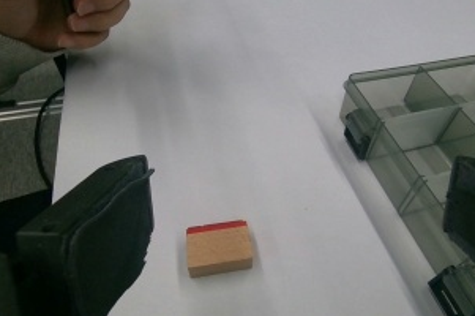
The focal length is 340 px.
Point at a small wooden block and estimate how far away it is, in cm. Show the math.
Location: (220, 253)
Endpoints: (189, 252), (250, 244)
Size in pixels = √((250 − 189)² + (252 − 244)²) = 62 px
Physical size ≈ 3.3 cm
Depth = focal length × physical size / size in pixels = 340 × 3.3 / 62 = 18.1 cm
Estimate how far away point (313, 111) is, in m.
0.287
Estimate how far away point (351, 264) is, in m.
0.203
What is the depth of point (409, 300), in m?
0.192
